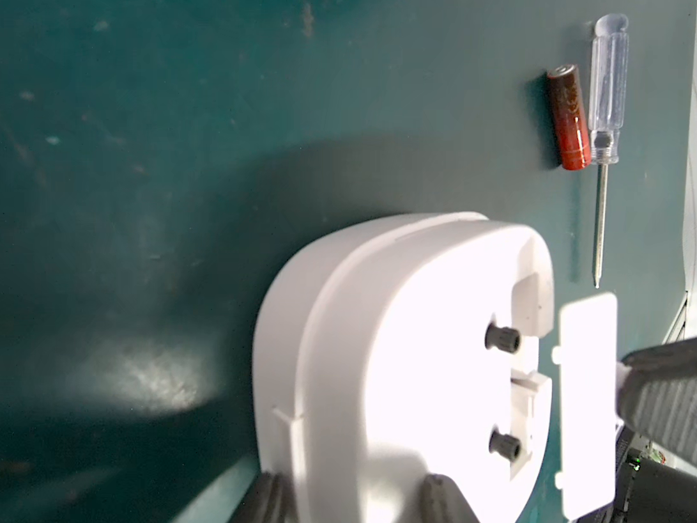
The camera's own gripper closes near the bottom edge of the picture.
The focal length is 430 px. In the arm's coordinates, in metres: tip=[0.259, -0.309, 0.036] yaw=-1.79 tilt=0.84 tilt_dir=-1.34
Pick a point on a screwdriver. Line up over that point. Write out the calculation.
Screwdriver: at (611, 43)
Going straight down, the gripper lands at: (356, 500)
Gap right in the image ≈ 0.214 m
Gap up in the image ≈ 0.139 m
Image right, in the arm's axes = (cos(yaw), sin(yaw)) = (cos(-1.79), sin(-1.79)) = (-0.217, -0.976)
Image up, in the arm's axes = (-sin(yaw), cos(yaw)) = (0.976, -0.217)
Move = gap right × image right + gap up × image up = 0.214 × (-0.217, -0.976) + 0.139 × (0.976, -0.217) = (0.089, -0.239) m
New position = tip + move = (0.259, -0.309) + (0.089, -0.239) = (0.348, -0.548) m
Distance to move = √(0.089² + (-0.239)²) = 0.255 m
Already lined up (within 0.02 m)? 0.255 ≥ 0.02, so no
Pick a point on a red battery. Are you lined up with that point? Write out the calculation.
Red battery: at (563, 88)
Going straight down, the gripper lands at: (356, 500)
Gap right in the image ≈ 0.150 m
Gap up in the image ≈ 0.106 m
Image right, in the arm's axes = (cos(yaw), sin(yaw)) = (cos(-1.79), sin(-1.79)) = (-0.217, -0.976)
Image up, in the arm's axes = (-sin(yaw), cos(yaw)) = (0.976, -0.217)
Move = gap right × image right + gap up × image up = 0.150 × (-0.217, -0.976) + 0.106 × (0.976, -0.217) = (0.071, -0.169) m
New position = tip + move = (0.259, -0.309) + (0.071, -0.169) = (0.330, -0.478) m
Distance to move = √(0.071² + (-0.169)²) = 0.183 m
Lined up (within 0.02 m)? 0.183 ≥ 0.02, so no
